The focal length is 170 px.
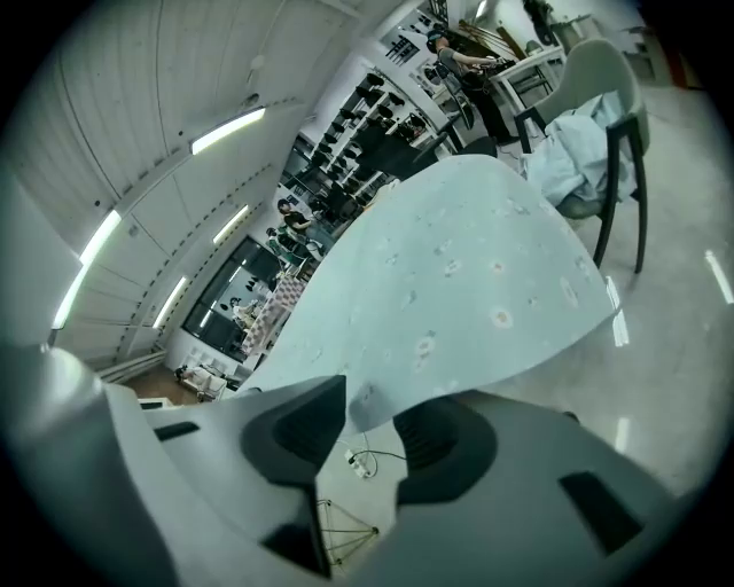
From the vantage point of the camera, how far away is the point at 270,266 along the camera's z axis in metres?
4.929

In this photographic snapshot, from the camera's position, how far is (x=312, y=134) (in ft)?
20.011

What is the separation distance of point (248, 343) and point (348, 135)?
3.361 m

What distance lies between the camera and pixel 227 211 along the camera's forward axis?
3.172m

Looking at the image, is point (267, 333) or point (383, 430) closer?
point (383, 430)

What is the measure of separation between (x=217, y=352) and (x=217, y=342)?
43.3cm

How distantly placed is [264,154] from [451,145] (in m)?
3.764

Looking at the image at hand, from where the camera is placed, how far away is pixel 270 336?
5.932ft

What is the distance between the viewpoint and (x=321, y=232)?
2811mm

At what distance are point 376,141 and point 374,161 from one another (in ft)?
0.706

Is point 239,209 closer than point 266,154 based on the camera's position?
No

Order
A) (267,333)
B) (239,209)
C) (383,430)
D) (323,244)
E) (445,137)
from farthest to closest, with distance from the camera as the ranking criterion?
(239,209)
(323,244)
(267,333)
(383,430)
(445,137)

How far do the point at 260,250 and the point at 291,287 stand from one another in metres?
4.056

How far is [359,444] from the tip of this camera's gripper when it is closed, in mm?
1161

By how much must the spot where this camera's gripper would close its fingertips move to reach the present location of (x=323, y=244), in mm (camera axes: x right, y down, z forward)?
(-734, -840, 2764)

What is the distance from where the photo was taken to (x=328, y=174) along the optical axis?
9.841ft

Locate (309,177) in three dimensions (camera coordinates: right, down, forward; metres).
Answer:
(-2.471, -4.838, 6.399)

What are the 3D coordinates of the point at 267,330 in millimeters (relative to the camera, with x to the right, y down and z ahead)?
(-1102, 448, 1742)

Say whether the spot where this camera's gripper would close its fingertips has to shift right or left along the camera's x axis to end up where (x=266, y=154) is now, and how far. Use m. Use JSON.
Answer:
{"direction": "left", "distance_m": 2.245}

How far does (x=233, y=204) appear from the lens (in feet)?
10.649

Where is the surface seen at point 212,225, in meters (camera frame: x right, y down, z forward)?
(-3.399, -1.438, 2.923)

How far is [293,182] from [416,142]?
5.920 m

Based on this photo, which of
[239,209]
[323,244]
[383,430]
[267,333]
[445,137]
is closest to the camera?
[445,137]

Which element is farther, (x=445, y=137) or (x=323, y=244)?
(x=323, y=244)

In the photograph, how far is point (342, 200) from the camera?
3.893 meters

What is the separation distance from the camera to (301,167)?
626.0 cm

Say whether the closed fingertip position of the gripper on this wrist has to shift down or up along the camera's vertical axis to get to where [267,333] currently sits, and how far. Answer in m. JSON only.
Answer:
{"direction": "down", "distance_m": 0.427}
